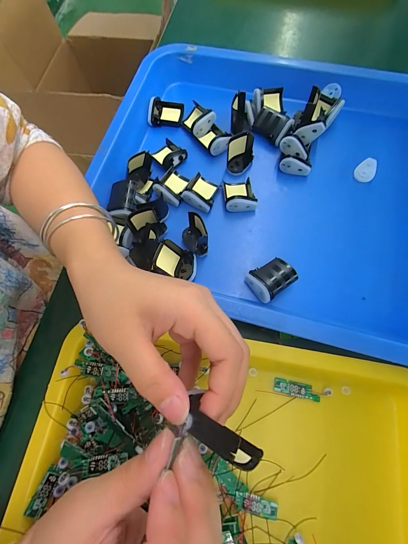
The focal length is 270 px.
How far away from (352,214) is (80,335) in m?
0.32

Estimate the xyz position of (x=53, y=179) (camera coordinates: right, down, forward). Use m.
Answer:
(-0.130, -0.080, 0.230)

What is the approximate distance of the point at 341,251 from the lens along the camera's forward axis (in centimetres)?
29.5

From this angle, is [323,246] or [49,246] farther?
[323,246]

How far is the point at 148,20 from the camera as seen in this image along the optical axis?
0.95 m

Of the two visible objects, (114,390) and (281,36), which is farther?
(281,36)

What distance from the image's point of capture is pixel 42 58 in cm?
96.1

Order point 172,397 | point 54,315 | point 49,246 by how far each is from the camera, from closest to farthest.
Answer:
point 172,397 < point 49,246 < point 54,315

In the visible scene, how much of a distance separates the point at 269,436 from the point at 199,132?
34.6 cm

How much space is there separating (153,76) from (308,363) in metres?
0.40

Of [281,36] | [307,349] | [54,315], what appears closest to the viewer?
[307,349]

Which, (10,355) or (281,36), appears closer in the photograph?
(10,355)

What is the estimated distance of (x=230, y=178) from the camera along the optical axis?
1.076 ft

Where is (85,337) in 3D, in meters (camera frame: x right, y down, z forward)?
(-0.109, 0.060, 0.245)

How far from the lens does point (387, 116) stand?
343 mm

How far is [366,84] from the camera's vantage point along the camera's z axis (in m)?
0.33

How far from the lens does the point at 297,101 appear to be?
35.8cm

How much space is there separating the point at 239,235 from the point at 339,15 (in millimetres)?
460

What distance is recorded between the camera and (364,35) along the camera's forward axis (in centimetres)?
45.9

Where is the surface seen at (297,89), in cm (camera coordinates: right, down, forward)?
(12.2, -23.7, 34.6)

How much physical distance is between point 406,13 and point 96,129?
63.5 cm

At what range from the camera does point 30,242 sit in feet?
0.89

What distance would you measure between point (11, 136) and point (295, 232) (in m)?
0.28
